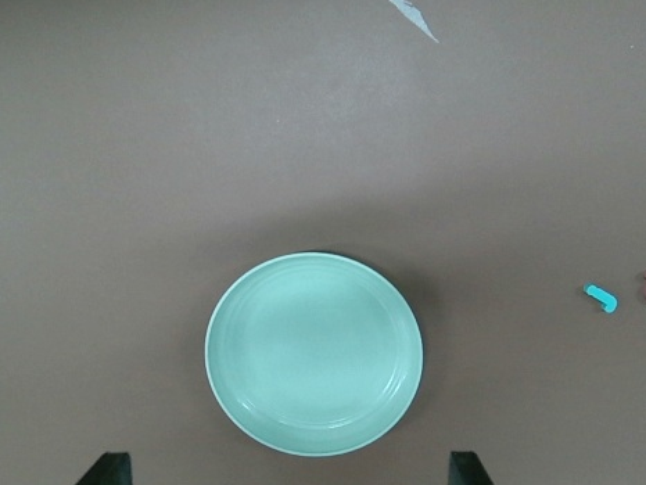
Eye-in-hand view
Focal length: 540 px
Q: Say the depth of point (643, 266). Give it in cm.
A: ~48.0 centimeters.
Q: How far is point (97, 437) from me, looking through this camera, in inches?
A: ~20.9 inches.
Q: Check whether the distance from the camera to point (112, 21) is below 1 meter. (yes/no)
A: Yes.
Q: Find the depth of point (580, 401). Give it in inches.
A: ~19.8 inches.
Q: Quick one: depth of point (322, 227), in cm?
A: ~48.8 centimeters.
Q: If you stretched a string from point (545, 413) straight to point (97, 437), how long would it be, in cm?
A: ~44.2 centimeters.
